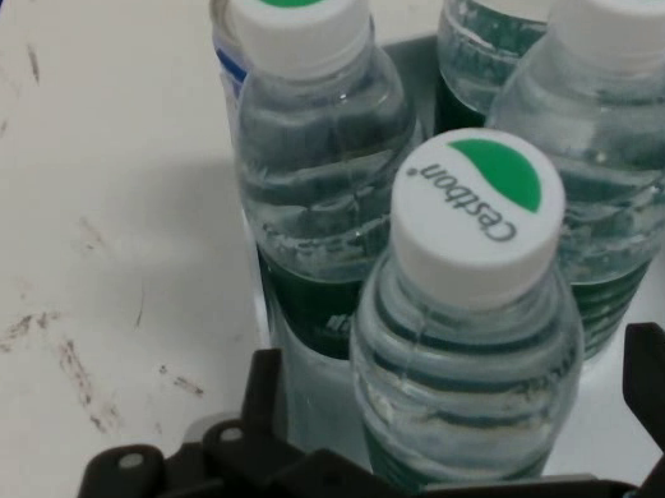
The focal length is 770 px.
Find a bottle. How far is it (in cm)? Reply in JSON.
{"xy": [469, 337], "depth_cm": 16.0}
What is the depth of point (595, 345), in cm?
28.4
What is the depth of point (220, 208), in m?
0.38
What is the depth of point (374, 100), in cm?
20.1
